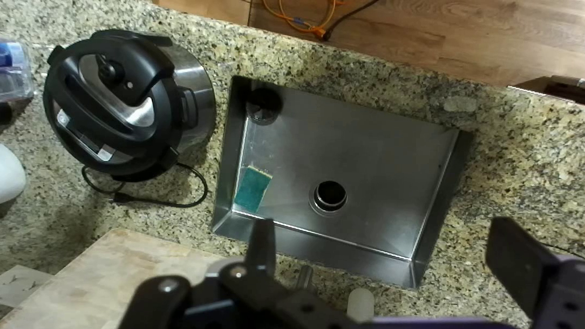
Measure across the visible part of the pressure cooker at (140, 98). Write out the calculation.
Actual size ≈ 28.1 cm
Endpoints: (54, 130), (206, 75)
Apparent size = sqrt((206 - 54)^2 + (130 - 75)^2) = 162 px
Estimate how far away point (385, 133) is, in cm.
95.8
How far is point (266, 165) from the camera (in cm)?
103.4
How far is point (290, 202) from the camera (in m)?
1.056
